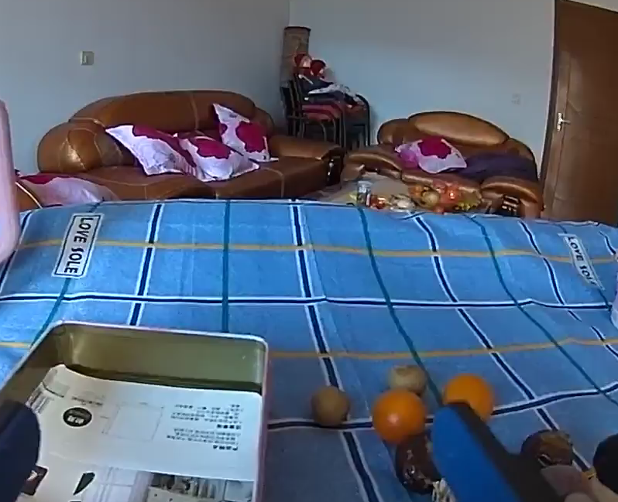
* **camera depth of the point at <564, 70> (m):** 3.58
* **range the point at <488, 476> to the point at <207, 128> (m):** 3.18
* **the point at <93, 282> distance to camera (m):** 0.41
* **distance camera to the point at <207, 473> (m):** 0.24
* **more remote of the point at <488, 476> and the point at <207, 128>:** point at <207, 128>
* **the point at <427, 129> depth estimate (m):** 3.82
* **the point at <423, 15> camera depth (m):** 3.91
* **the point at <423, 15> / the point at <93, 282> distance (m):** 4.33
